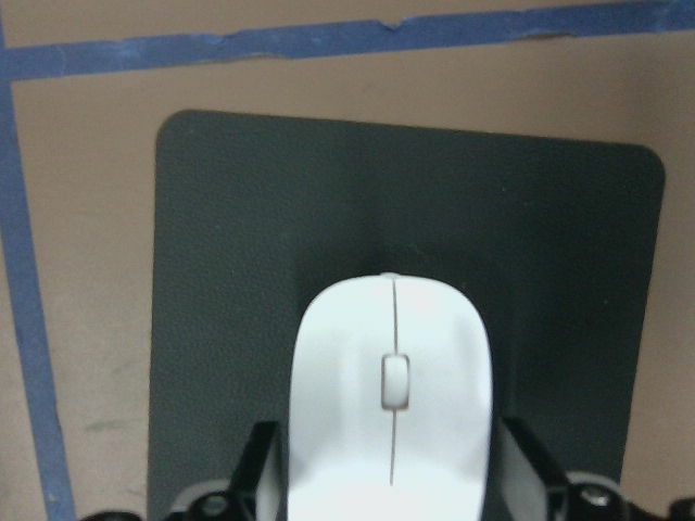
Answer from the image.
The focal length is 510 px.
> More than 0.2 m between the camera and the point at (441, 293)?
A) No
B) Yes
A
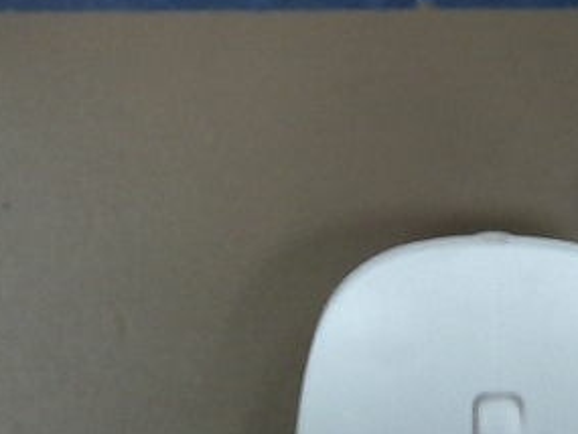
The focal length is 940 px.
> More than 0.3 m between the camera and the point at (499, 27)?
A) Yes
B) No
B
